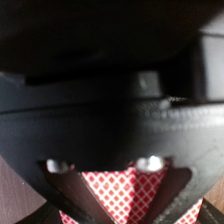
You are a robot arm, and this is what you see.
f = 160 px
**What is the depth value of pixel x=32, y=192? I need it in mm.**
244 mm

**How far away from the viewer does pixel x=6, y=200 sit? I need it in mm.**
256 mm

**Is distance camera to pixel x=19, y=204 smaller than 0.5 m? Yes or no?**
yes

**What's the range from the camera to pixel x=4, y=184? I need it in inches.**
10.1 in

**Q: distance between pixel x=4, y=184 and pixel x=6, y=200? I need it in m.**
0.041 m

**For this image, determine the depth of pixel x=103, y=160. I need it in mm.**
37 mm

